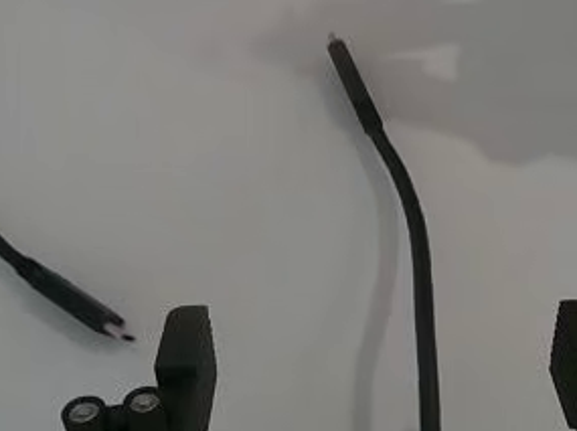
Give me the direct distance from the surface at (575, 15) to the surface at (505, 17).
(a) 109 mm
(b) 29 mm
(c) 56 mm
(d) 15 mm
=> b
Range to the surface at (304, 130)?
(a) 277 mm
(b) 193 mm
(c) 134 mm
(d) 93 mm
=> a
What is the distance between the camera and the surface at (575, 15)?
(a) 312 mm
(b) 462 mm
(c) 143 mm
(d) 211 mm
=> a
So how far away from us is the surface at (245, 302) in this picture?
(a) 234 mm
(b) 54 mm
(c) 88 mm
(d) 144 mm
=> a
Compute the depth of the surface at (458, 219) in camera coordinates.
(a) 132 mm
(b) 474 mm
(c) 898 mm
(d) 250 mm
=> d
